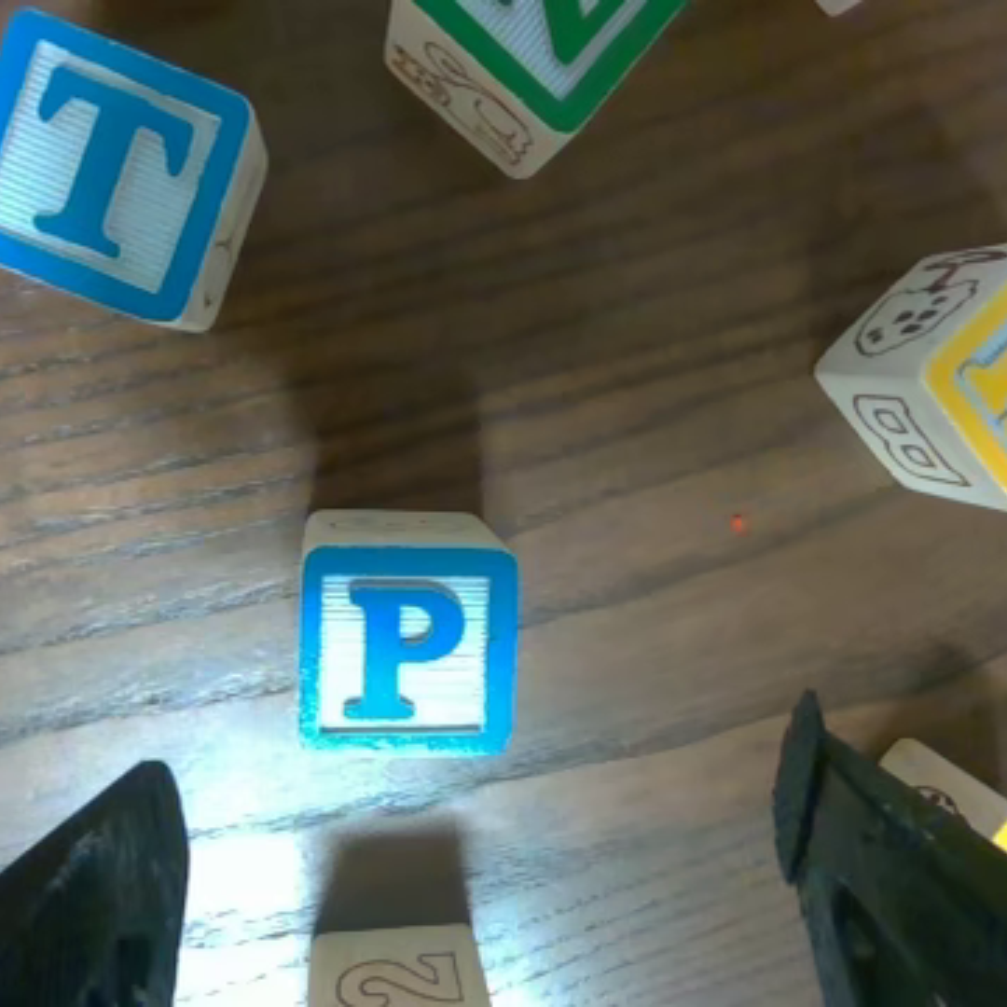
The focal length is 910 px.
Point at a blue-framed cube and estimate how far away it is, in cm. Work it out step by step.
Position in the image: (406, 586)
Opposite edges: (300, 628), (515, 636)
Apparent size = sqrt((515 - 300)^2 + (636 - 628)^2) = 215 px
Real size ≈ 2.9 cm
Distance from the camera = focal length * real size / apparent size = 910 * 2.9 / 215 = 12.3 cm
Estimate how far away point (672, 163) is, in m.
0.149
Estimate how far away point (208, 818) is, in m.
0.154
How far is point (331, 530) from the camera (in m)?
0.131
